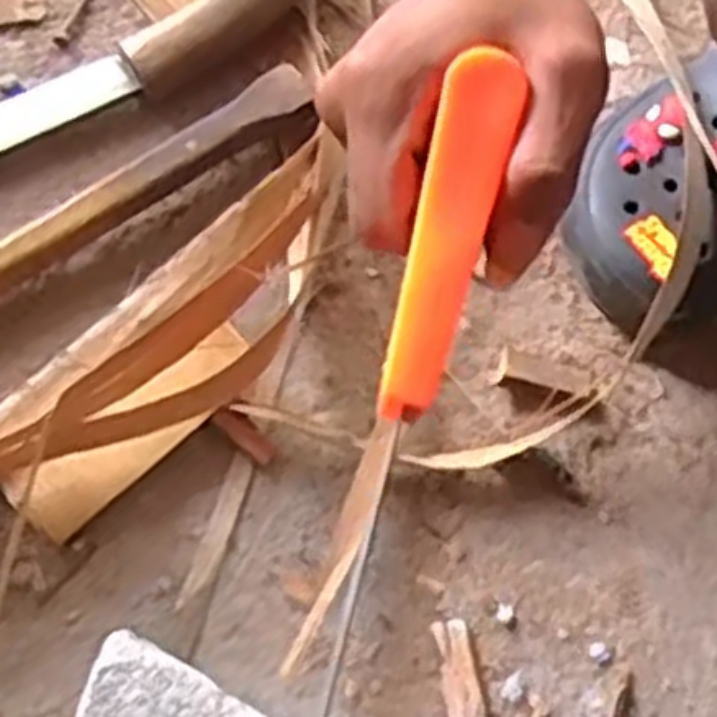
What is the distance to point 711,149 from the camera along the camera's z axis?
0.52m

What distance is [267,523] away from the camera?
0.51 meters

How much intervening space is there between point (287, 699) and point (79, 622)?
0.09 m

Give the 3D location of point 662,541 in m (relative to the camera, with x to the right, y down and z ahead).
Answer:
(0.131, 0.076, 0.514)

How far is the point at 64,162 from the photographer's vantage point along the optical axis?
575mm

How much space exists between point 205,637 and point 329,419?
10.5cm

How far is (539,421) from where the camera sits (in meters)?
0.51

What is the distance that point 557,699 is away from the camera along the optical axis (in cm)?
49.0

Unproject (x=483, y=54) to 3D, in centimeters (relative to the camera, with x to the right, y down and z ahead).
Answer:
(3.5, -8.4, 30.7)

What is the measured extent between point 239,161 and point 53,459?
0.17m

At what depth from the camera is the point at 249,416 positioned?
1.724ft

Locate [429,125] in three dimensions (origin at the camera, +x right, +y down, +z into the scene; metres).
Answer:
(0.020, -0.066, 0.314)

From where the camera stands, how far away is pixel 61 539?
19.89 inches

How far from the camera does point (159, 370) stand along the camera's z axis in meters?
0.50

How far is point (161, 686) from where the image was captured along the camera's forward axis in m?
0.43
